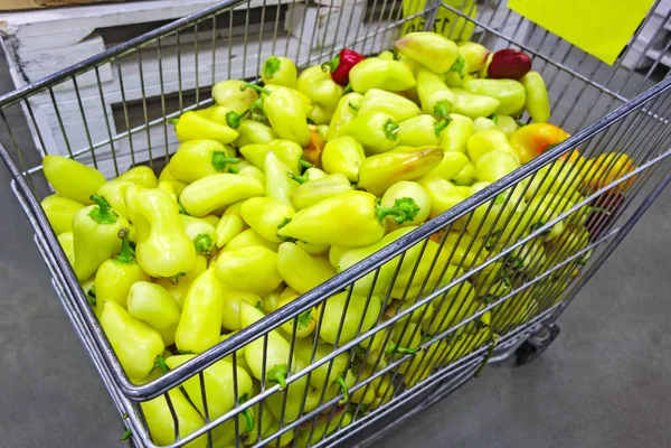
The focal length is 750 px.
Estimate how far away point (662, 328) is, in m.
1.621
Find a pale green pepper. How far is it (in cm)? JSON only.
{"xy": [249, 269], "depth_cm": 94.6}
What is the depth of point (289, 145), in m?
1.111
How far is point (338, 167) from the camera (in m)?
1.056
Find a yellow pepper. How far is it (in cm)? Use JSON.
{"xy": [160, 234], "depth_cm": 93.4}
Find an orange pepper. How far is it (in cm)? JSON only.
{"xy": [608, 171], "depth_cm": 100.4}
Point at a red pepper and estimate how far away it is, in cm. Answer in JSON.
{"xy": [343, 65], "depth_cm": 123.4}
